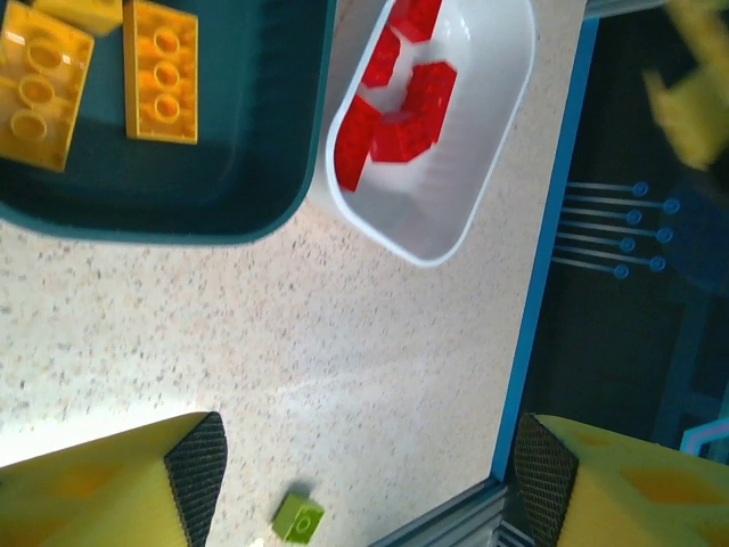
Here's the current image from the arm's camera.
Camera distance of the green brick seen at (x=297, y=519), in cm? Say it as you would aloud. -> thirty-seven centimetres
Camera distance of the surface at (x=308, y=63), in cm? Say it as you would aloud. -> twenty-five centimetres
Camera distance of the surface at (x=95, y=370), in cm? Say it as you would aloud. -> twenty-six centimetres
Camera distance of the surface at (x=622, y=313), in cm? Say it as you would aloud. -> fifty-nine centimetres
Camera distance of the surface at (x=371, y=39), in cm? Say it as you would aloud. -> twenty-six centimetres
